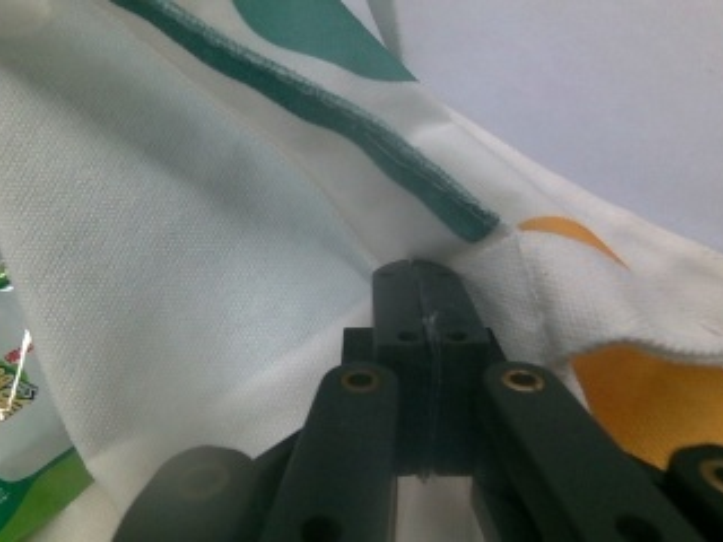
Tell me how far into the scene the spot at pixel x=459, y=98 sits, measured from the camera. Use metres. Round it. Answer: 0.19 metres.
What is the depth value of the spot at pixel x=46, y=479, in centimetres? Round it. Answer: 11 centimetres.
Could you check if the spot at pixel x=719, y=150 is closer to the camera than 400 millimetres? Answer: Yes.
